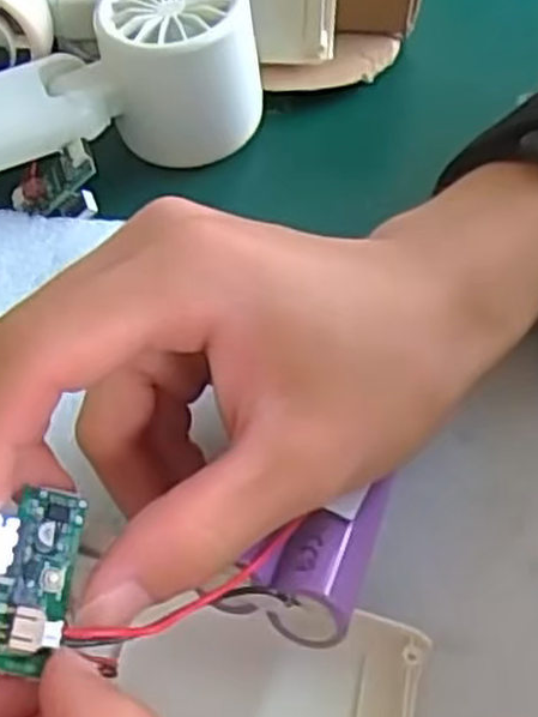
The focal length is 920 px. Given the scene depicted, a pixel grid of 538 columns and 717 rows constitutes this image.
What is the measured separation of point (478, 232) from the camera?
0.788 feet

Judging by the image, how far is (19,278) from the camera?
0.293m

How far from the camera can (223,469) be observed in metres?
0.189

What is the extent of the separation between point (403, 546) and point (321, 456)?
5.8cm

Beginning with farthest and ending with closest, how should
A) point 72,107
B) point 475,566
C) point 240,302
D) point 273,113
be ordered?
1. point 273,113
2. point 72,107
3. point 475,566
4. point 240,302

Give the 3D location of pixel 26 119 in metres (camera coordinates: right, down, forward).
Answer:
(-0.084, -0.083, 0.310)

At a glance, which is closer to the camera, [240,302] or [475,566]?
[240,302]

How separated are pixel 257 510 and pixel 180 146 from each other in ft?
0.599

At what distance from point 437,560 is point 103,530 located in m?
0.084

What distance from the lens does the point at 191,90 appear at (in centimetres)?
31.4

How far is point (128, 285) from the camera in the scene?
17.9 cm

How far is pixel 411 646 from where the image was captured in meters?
0.216

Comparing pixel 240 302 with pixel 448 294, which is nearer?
pixel 240 302

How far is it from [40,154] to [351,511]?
0.173 meters

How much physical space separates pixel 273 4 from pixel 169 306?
0.708ft

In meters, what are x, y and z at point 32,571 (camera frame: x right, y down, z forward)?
(-0.049, 0.044, 0.188)

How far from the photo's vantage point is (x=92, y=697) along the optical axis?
0.526 ft

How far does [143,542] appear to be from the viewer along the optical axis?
183 mm

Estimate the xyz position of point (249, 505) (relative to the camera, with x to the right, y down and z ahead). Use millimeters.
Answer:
(-4, 30, 188)

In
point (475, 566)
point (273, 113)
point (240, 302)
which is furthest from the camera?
point (273, 113)

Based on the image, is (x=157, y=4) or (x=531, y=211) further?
(x=157, y=4)

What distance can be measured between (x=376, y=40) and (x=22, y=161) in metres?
0.169

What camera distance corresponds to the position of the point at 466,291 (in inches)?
8.90
